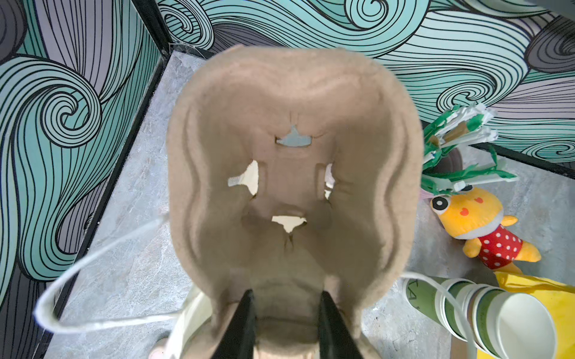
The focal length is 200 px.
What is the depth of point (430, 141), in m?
0.268
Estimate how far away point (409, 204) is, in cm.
8.0
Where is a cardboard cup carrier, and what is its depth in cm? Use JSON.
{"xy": [289, 124], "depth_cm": 10.8}
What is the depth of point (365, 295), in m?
0.086
